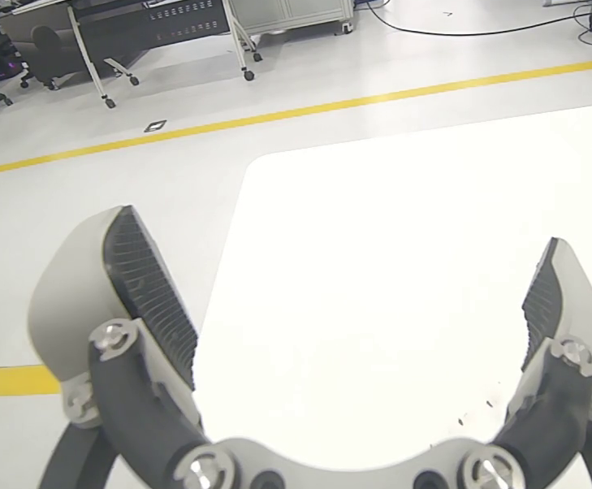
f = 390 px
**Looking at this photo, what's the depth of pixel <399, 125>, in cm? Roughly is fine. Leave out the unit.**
189

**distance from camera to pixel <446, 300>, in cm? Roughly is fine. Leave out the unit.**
31

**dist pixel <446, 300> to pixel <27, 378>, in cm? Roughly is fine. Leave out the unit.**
167

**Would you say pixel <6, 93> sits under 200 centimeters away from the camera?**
No

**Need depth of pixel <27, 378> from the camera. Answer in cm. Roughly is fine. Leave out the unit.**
151

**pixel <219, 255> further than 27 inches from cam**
Yes

